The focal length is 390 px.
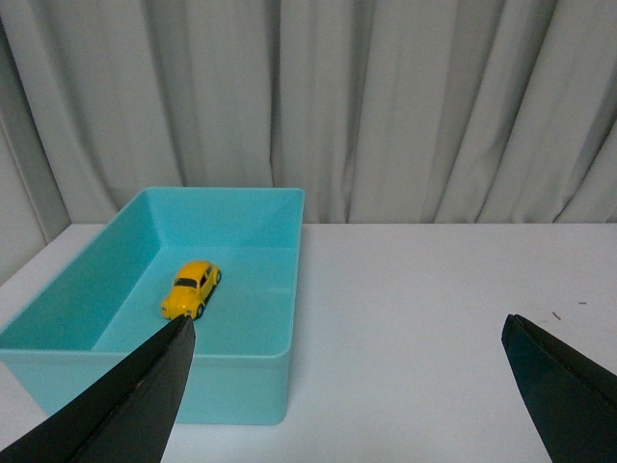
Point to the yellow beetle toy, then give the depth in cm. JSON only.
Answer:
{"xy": [191, 287], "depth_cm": 44.3}

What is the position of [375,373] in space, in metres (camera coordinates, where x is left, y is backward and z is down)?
(-0.070, -0.401, 0.143)

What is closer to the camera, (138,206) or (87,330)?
(87,330)

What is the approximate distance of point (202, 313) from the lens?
467 mm

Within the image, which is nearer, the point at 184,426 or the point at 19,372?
the point at 19,372

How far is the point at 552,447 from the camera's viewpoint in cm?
8.4

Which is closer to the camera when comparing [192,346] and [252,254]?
[192,346]

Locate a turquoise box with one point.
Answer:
(240, 375)

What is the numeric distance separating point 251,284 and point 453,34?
43.1cm

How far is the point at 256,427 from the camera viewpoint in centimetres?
34.8

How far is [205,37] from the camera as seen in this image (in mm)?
513

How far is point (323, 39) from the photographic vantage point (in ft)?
1.673

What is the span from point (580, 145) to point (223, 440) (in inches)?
25.13

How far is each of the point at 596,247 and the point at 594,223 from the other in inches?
3.02

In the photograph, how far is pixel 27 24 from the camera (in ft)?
1.611

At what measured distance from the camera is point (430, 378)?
0.397 metres

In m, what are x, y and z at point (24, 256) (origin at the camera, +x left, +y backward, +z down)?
(0.413, -0.555, 0.028)

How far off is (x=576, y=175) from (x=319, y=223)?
1.423ft

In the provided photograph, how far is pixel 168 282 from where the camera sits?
522 mm
